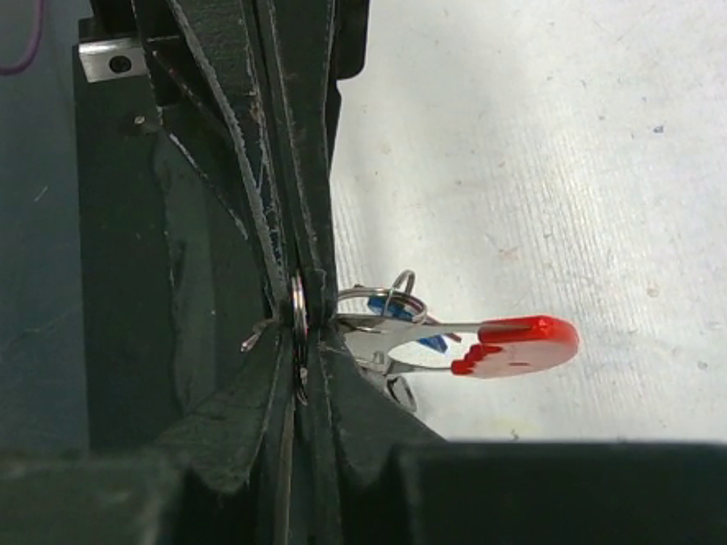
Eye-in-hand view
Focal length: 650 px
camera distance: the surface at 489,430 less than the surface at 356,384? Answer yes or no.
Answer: No
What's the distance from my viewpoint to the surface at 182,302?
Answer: Depth: 16.5 inches.
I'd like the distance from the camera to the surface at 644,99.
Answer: That's 15.0 inches.
